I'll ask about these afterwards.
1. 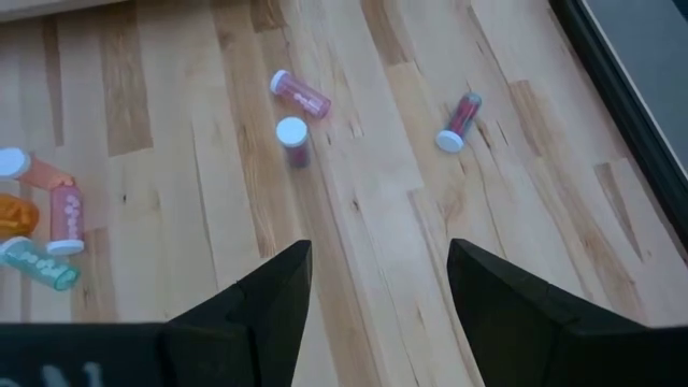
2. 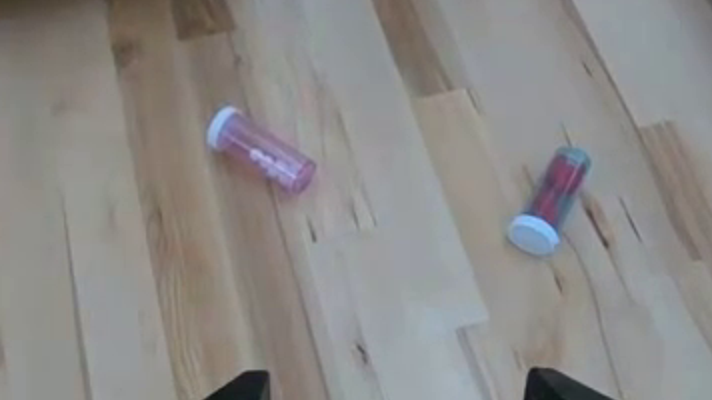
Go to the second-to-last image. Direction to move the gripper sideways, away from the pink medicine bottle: right.
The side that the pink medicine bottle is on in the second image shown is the right.
